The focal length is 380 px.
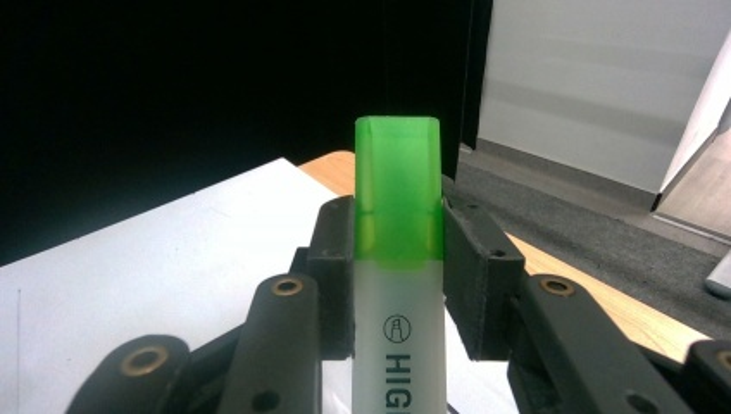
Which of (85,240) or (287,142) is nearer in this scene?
(85,240)

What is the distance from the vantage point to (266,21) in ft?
2.484

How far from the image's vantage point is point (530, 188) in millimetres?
1559

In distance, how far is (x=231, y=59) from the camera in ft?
2.406

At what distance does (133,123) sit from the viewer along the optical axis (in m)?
0.647

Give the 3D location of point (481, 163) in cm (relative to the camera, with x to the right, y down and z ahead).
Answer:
(55.0, -20.4, 176.2)

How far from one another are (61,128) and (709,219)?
176.6 cm

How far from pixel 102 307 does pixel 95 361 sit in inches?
2.18

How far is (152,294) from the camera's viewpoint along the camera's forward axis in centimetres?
31.5

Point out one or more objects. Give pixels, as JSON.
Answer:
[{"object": "green-capped highlighter", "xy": [397, 259]}]

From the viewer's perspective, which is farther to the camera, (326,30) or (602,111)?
(602,111)

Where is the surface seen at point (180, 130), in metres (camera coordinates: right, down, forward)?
(-0.350, -0.145, 0.708)

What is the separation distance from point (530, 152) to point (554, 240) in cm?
48.2

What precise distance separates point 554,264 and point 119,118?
2.244ft

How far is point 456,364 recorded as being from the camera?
0.246 meters

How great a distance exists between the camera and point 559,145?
1.502 metres

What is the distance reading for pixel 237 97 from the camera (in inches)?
30.25

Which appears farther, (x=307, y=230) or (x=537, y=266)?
(x=307, y=230)
